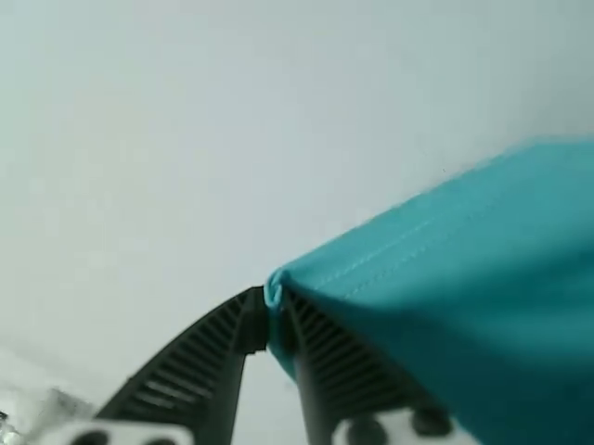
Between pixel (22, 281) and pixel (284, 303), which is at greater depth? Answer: Pixel (22, 281)
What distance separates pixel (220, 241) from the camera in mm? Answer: 326mm
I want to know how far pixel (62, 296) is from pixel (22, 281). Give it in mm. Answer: 34mm
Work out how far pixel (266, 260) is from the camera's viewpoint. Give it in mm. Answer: 330mm
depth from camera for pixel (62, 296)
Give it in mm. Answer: 352mm
